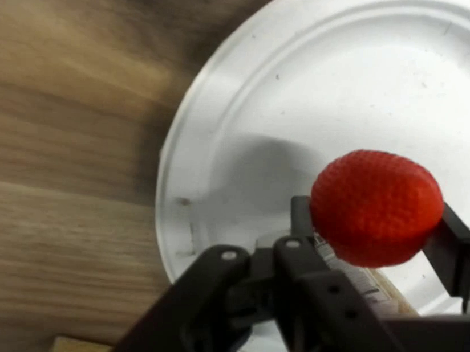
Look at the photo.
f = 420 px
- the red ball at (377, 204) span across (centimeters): 4.2
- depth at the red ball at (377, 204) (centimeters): 13.7
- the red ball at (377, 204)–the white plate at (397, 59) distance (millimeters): 91
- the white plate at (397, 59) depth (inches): 7.8
